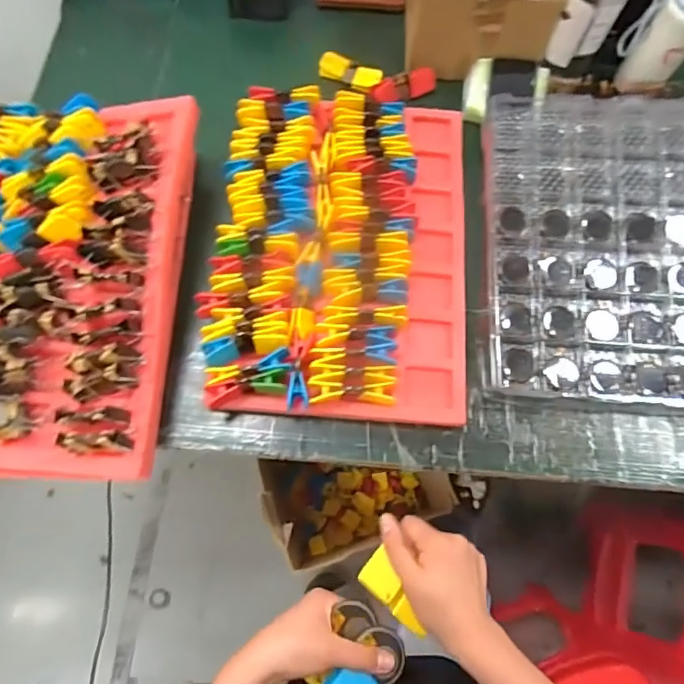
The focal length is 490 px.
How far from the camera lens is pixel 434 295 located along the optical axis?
68.6 centimetres

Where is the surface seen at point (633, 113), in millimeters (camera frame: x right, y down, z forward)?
(432, -339, 731)

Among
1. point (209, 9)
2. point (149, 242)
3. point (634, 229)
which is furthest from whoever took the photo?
point (209, 9)

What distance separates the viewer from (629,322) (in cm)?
66.3

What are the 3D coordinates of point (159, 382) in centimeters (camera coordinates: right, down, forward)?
(-23.1, 5.1, 62.6)

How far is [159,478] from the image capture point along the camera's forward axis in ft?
4.33

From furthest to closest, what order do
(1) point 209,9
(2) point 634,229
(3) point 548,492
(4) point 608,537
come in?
1. (3) point 548,492
2. (4) point 608,537
3. (1) point 209,9
4. (2) point 634,229

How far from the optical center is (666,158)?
27.94 inches

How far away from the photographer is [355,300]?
2.155ft

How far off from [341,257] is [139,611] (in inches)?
43.36

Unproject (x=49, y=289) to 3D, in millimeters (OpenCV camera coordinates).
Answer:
(-352, -64, 595)

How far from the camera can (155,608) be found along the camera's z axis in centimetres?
125.1

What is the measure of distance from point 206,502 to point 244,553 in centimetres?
17.3

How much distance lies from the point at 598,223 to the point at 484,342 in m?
0.23

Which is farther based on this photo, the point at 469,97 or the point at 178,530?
the point at 178,530

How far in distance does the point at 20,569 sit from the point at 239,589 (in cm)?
56.0

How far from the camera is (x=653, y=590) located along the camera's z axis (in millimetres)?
1282

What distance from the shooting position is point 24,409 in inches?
22.78

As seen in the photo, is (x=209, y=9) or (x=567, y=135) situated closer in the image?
(x=567, y=135)

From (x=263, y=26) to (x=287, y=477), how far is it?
98.5cm

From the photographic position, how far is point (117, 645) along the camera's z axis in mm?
1202

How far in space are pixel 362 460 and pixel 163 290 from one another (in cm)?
32.7

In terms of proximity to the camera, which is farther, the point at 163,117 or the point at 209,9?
the point at 209,9
